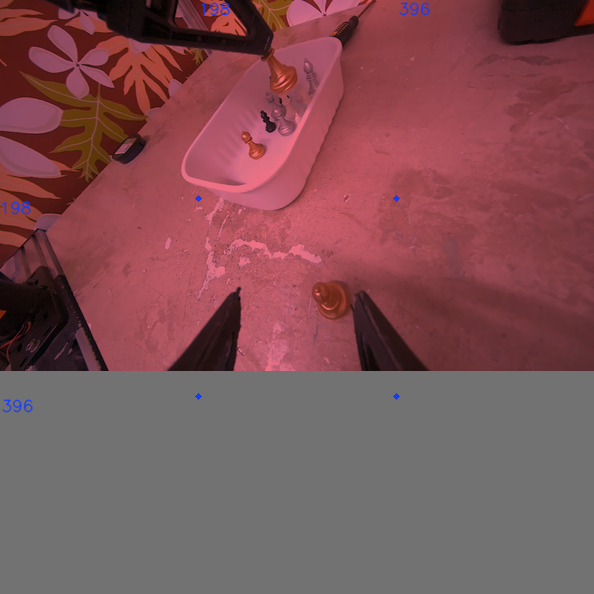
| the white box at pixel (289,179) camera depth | 21.6 centimeters |
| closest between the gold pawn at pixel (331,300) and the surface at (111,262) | the gold pawn at pixel (331,300) |
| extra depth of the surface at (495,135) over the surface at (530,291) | 6.0 centimeters |
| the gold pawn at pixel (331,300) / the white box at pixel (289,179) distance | 10.9 centimeters |
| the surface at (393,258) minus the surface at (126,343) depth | -6.3 centimeters |
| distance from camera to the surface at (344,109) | 29.7 centimeters |
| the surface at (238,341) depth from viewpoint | 18.7 centimeters |
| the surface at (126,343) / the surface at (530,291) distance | 37.1 centimeters |
